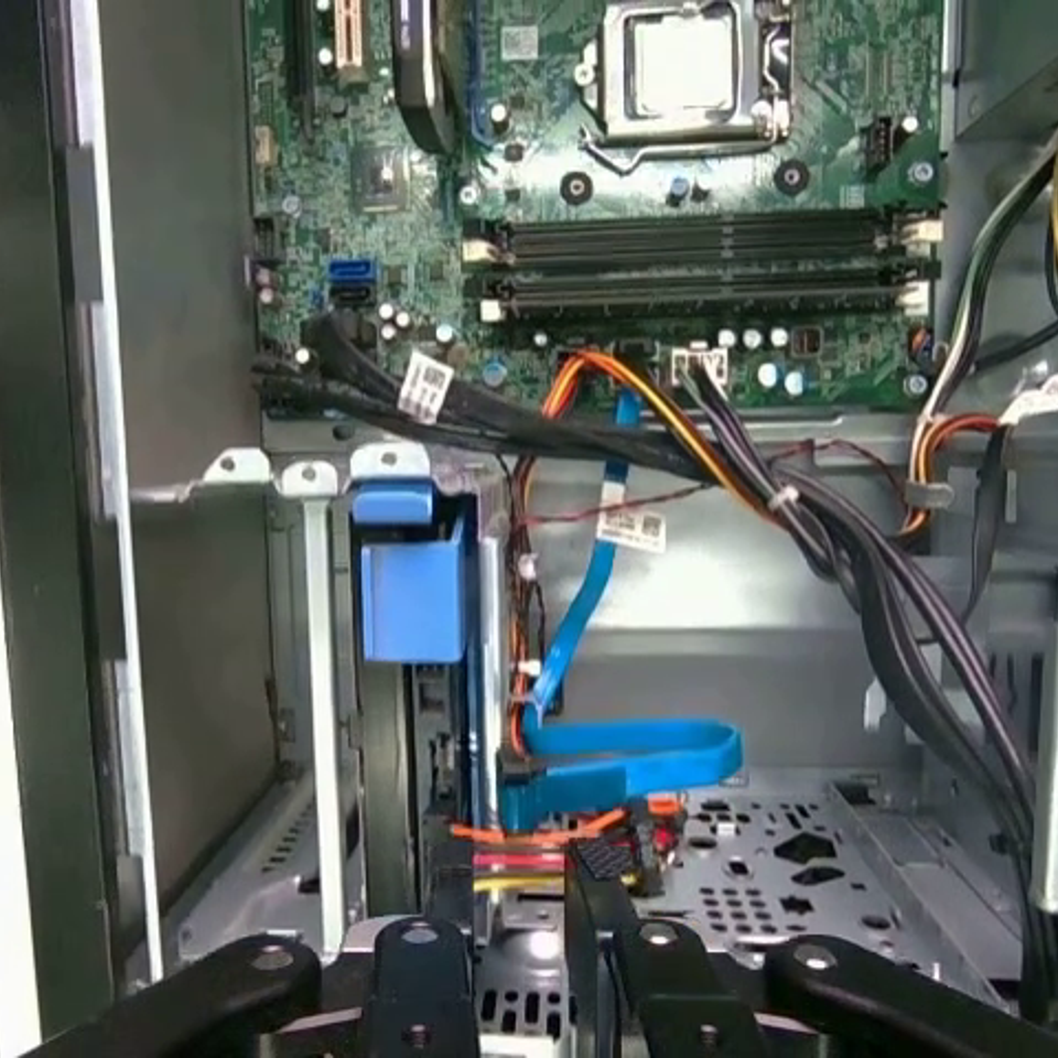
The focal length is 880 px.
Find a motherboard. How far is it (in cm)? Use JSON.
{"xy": [679, 186], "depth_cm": 30.4}
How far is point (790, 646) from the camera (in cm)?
34.2
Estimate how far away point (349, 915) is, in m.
0.207
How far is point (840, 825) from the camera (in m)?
0.315
